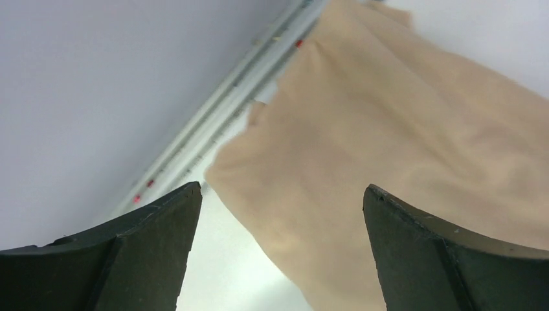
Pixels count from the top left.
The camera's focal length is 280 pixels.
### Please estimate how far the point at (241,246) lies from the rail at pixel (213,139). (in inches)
~4.6 inches

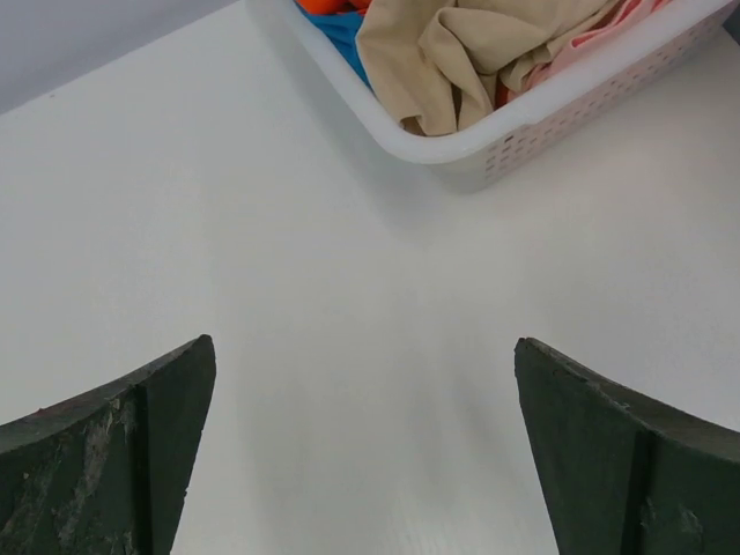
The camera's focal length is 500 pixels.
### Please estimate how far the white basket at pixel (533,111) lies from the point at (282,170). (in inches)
~8.8 inches

